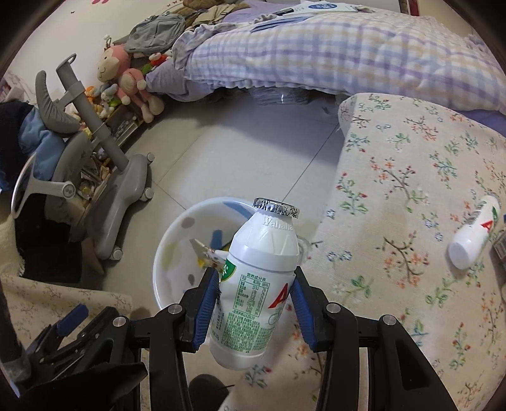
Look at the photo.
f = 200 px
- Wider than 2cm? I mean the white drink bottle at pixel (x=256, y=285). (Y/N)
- Y
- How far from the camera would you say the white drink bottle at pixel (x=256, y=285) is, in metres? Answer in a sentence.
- The camera is separated from the white drink bottle at pixel (x=256, y=285) by 0.096m.
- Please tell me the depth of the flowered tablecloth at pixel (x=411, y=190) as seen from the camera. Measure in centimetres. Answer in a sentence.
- Looking through the camera, the flowered tablecloth at pixel (x=411, y=190) is about 15.8cm away.
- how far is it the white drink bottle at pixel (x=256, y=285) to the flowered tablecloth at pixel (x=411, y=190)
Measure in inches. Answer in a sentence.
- A string stretched from the white drink bottle at pixel (x=256, y=285) to the flowered tablecloth at pixel (x=411, y=190) would measure 7.6in.
